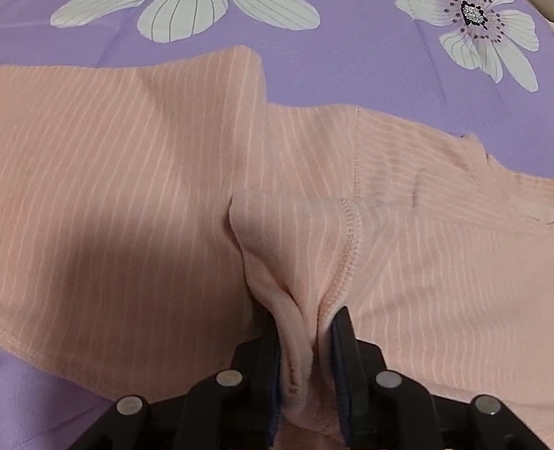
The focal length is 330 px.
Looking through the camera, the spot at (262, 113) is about 11.8 cm away.
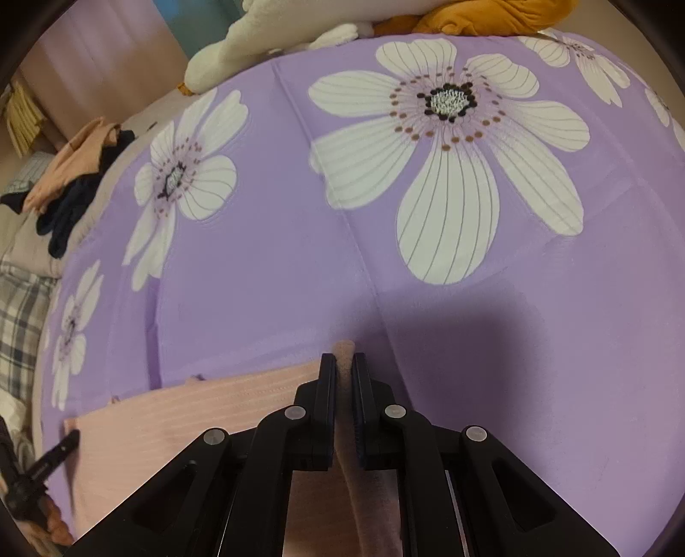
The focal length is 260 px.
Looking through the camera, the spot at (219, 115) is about 22.3 cm away.
